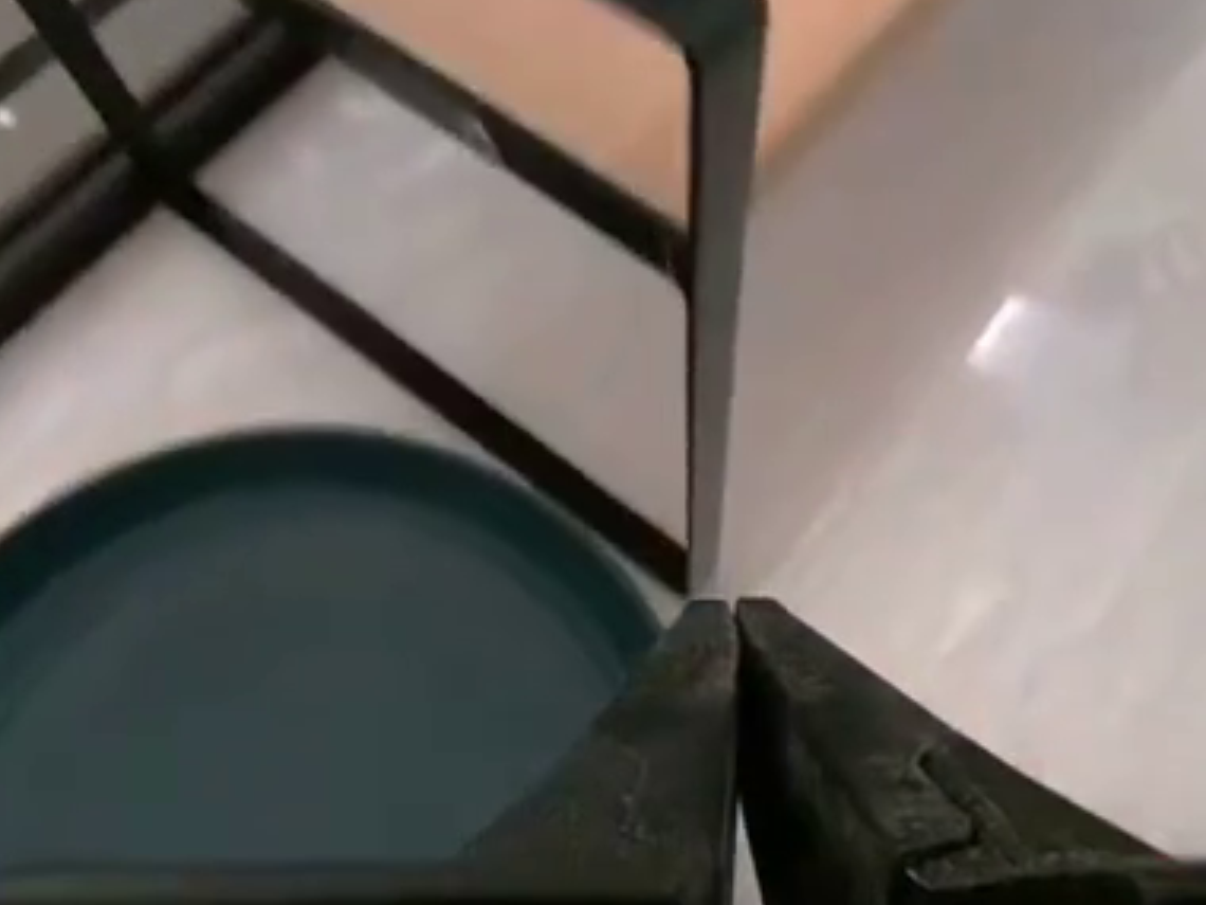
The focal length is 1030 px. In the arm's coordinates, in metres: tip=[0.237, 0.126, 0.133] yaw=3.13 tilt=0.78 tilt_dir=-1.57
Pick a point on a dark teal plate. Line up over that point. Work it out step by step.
Dark teal plate: at (163, 719)
Where the gripper would land: (699, 805)
Gap right in the picture ~ -0.129 m
Gap up in the picture ~ 0.021 m
Picture right, in the arm's axes = (cos(yaw), sin(yaw)) = (cos(3.13), sin(3.13)) = (-1.000, 0.012)
Picture up, in the arm's axes = (-sin(yaw), cos(yaw)) = (-0.012, -1.000)
Move = gap right * picture right + gap up * picture up = -0.129 * (-1.000, 0.012) + 0.021 * (-0.012, -1.000) = (0.129, -0.023) m
Goal = tip + move = (0.237, 0.126) + (0.129, -0.023) = (0.366, 0.103) m
Length of the move = sqrt(0.129**2 + (-0.023)**2) = 0.131 m
Lined up already (within 0.02 m)? 0.131 >= 0.02, so no
